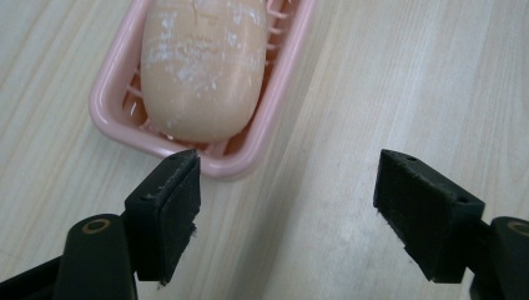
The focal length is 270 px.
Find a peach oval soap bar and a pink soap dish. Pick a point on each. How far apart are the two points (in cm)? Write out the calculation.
Peach oval soap bar: at (205, 34), depth ~ 11.6 cm
Pink soap dish: at (230, 156), depth ~ 12.5 cm
Difference across the image ~ 5.3 cm
Depth difference = 12.5 - 11.6 = 0.9 cm
Straight-line distance = sqrt(difference across the image**2 + depth difference**2) = sqrt(5.3**2 + 0.9**2) = 5.4 cm
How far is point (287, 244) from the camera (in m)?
0.151
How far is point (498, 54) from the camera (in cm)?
16.7
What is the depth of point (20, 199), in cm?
15.1
